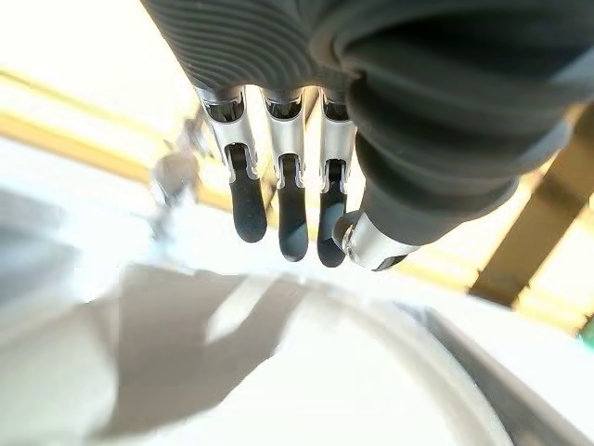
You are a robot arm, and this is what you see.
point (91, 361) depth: 15 cm
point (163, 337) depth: 17 cm
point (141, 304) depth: 18 cm
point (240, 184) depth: 14 cm
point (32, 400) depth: 14 cm
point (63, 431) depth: 13 cm
